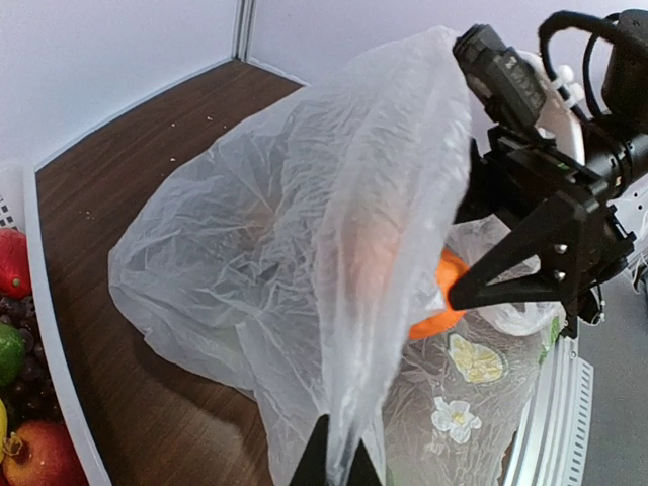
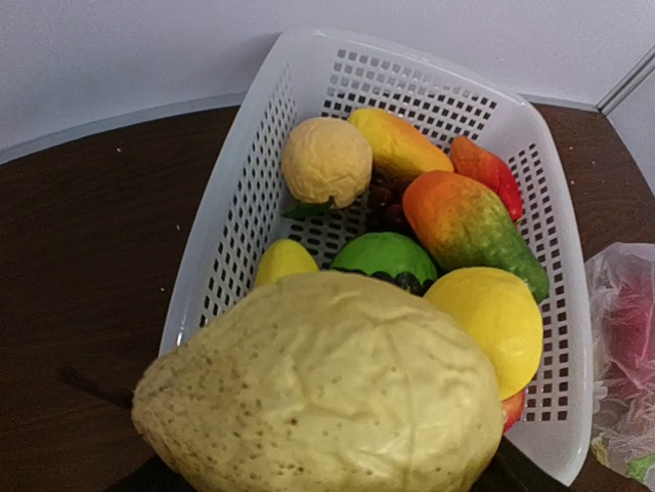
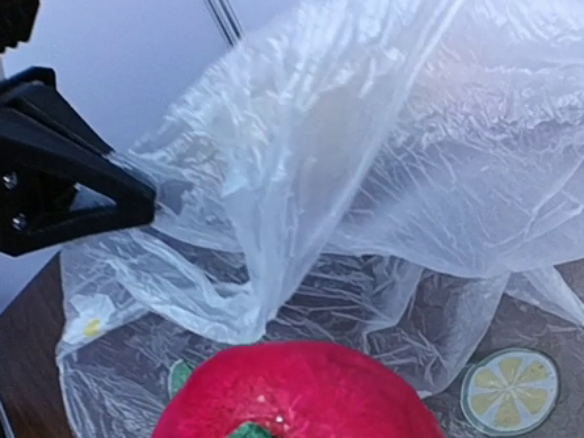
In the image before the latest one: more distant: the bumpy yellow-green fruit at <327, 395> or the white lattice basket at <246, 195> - the white lattice basket
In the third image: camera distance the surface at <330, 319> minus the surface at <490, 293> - 0.053 meters
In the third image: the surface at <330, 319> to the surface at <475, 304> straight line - 0.114 meters
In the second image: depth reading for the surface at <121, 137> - 0.297 meters
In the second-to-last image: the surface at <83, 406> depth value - 0.201 meters
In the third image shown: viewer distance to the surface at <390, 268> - 0.355 meters
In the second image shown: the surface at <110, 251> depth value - 0.253 meters
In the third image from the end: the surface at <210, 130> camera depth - 0.472 meters
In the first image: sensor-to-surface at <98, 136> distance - 0.416 meters
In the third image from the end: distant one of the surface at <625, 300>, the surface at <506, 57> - the surface at <625, 300>
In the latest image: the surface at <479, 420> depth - 0.234 meters
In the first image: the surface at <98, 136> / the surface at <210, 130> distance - 0.181 meters
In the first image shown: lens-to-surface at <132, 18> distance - 0.384 meters
